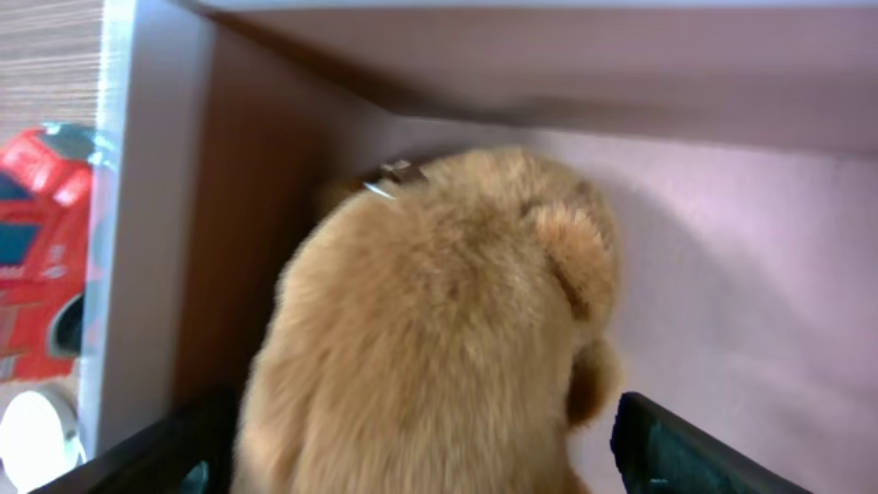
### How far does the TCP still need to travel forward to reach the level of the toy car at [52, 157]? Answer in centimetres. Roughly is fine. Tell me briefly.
About 8 centimetres, forward only.

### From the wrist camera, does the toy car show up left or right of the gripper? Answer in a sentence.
For the toy car, it's left.

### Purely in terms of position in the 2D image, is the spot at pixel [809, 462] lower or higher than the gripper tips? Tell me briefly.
The spot at pixel [809, 462] is lower in the 2D image.

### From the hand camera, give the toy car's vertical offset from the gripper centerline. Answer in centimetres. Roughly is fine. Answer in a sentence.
Offset is 3 centimetres up.

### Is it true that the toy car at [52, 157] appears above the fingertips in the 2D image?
Yes.

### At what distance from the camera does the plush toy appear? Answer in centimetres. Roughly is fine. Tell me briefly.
7 centimetres.

